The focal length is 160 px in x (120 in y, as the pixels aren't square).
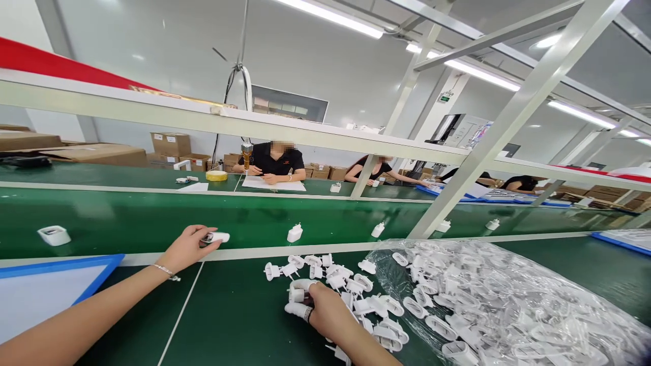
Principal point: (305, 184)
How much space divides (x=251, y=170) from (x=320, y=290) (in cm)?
87.7

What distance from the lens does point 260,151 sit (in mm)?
1151

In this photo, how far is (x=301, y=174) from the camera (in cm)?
118.4

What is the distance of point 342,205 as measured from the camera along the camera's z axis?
3.559 feet

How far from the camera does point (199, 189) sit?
840 millimetres

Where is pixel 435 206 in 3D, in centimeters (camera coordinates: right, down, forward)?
(42.9, 9.7, 53.3)

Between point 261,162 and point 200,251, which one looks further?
point 261,162

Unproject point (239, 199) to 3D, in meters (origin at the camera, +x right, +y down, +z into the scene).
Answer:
(-0.413, 0.124, 1.026)

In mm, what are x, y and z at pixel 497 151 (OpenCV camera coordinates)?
(519, -118, 436)

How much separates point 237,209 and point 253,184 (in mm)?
303

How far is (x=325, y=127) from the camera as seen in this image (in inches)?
13.37

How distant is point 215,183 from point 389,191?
172.5 cm

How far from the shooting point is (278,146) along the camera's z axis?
1.25m

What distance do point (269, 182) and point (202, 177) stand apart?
2.027 feet

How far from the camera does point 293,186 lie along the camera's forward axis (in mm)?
1063

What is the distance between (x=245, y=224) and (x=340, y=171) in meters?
3.17

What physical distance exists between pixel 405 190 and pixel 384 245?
1661 millimetres

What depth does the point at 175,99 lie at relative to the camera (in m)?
0.27

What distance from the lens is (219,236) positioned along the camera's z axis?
0.39m
